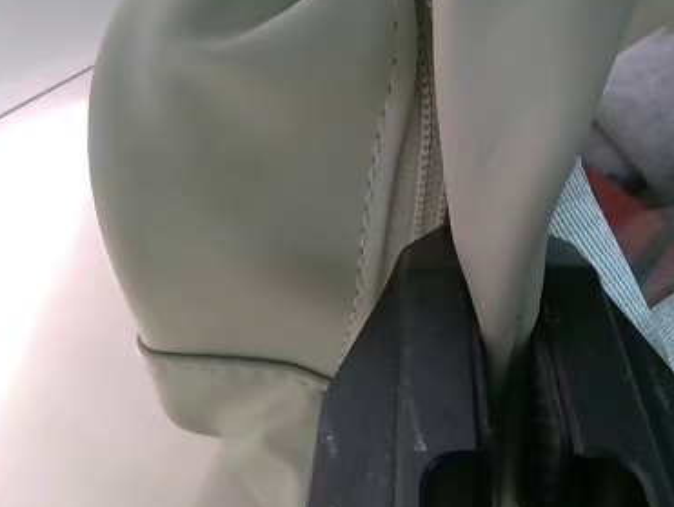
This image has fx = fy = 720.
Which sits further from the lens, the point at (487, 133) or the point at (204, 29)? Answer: point at (204, 29)
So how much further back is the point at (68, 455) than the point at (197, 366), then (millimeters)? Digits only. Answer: 70
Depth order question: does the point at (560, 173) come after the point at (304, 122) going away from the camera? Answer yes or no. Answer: no
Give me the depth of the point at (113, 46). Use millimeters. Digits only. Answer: 101
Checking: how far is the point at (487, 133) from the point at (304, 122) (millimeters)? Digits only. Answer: 31
